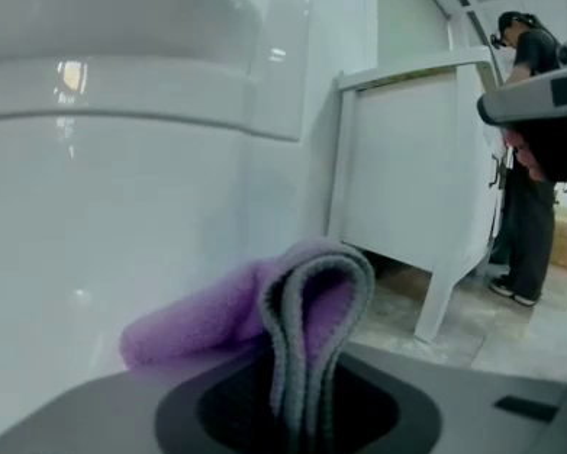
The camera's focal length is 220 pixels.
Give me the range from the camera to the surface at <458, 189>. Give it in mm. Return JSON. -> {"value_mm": 439}
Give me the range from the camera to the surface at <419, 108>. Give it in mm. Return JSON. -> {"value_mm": 513}
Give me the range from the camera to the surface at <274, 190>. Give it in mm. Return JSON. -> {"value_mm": 687}
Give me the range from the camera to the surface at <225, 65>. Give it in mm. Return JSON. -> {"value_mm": 521}
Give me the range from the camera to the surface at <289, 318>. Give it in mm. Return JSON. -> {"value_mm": 78}
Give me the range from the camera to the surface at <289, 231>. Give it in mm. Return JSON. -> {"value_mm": 748}
